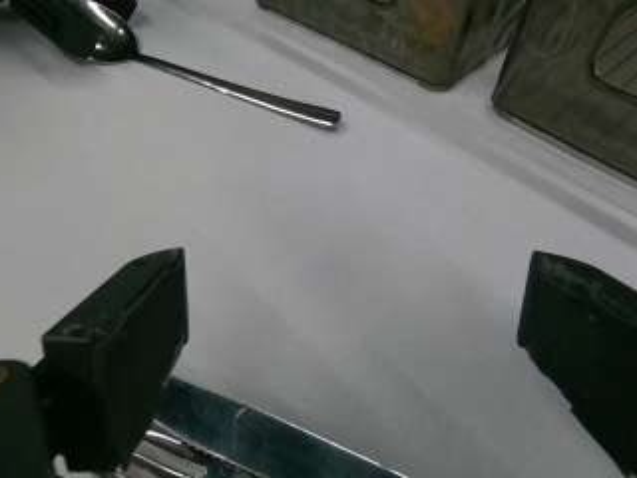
<question>What's the camera depth reading for the forks at x=168, y=453? Give it in mm.</question>
<answer>117</answer>
<question>Is the spoon at x=217, y=84 farther from the camera than the spot at x=444, y=307, or is it the other way around?</question>
<answer>spoon at x=217, y=84</answer>
<question>I'd like the distance from the camera to the spot at x=160, y=331. Give it in mm.</question>
<answer>79</answer>
<question>Work out whether the spot at x=166, y=224 or the spot at x=544, y=401 is the more distant one.</question>
<answer>spot at x=166, y=224</answer>
<question>Measure the straight-line distance from the spoon at x=217, y=84 to the forks at x=168, y=453. Give it in mm.</question>
<answer>177</answer>
